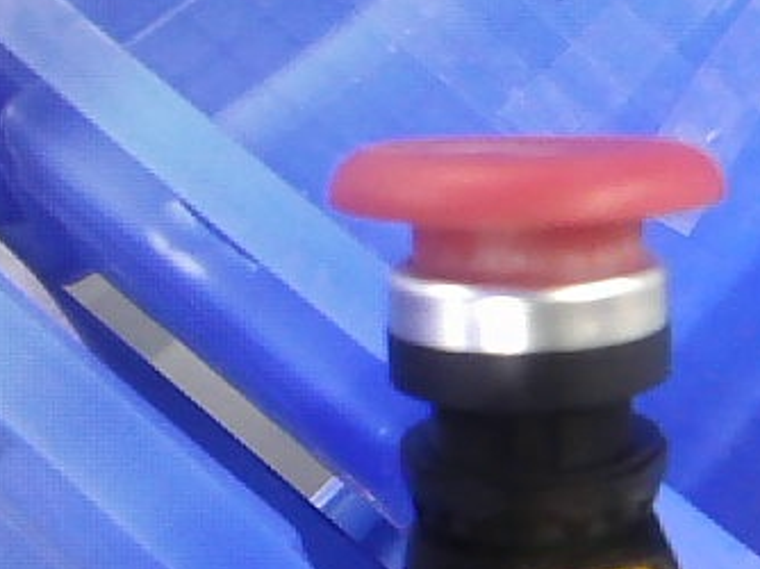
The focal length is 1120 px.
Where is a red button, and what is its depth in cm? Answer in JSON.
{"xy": [504, 210], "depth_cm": 10.5}
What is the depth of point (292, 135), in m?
0.392
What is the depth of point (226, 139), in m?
0.207
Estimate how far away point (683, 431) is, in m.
0.373
